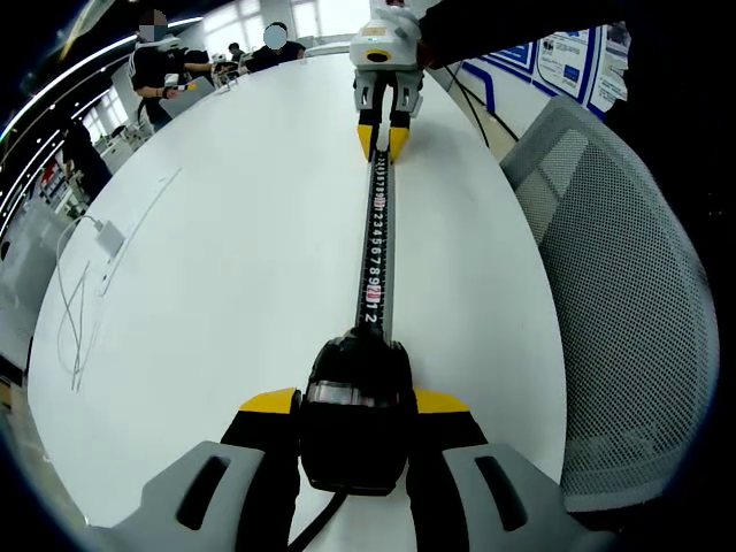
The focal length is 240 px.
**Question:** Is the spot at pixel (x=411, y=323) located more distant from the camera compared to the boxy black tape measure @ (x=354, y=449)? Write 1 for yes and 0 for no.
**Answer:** 1

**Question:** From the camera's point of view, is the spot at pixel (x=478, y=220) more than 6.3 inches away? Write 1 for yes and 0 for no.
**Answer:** 1

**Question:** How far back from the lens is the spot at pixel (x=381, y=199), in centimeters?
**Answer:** 24.9 centimeters

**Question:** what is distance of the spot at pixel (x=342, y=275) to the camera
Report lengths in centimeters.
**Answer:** 21.0 centimeters

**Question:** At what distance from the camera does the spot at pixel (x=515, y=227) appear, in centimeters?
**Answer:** 22.9 centimeters

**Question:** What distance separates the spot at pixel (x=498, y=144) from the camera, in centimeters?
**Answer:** 178.3 centimeters

